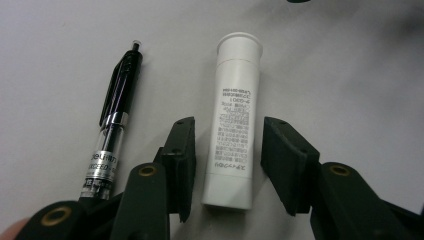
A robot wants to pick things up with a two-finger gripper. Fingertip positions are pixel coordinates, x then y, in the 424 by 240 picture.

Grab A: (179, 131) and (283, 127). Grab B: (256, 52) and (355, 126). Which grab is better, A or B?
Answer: A

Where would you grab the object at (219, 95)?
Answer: [[191, 119], [273, 125]]

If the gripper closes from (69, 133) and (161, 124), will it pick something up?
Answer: Yes

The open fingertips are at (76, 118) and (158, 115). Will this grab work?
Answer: Yes

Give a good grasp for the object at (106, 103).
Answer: [[85, 110], [151, 111]]

